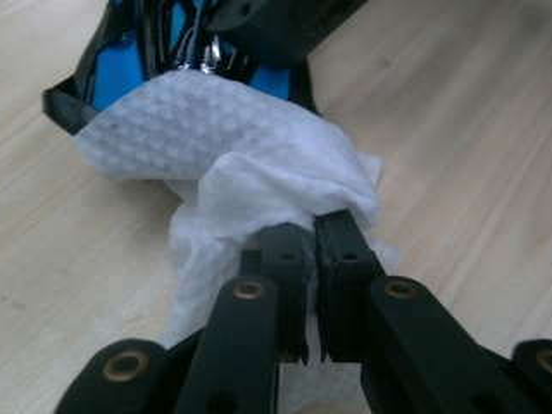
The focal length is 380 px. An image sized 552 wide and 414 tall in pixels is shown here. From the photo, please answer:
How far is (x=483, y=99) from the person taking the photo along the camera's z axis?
0.475 feet

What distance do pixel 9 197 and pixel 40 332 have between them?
1.70 inches

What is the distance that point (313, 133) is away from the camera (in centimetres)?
7.9

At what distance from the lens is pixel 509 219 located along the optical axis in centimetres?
12.7

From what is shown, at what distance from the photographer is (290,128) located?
0.258ft

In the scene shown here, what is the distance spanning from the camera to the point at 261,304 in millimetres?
62

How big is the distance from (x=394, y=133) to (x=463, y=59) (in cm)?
4.9

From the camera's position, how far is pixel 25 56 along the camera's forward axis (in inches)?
5.21

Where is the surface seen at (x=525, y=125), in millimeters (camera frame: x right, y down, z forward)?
(94, -31, 142)

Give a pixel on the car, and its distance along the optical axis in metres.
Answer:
(116, 69), 0.101 metres

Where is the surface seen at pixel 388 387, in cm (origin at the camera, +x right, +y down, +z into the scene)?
(1.9, 3.0, 6.1)

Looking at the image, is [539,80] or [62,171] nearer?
[62,171]

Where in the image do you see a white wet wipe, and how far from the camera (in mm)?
(221, 147), 80 mm

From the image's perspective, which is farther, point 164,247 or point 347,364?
point 164,247

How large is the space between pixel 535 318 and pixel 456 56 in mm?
102

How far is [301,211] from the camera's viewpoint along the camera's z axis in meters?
0.083

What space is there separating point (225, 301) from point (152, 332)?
5.3 cm

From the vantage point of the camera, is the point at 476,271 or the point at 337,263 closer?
the point at 337,263

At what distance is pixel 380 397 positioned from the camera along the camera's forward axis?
0.064 metres
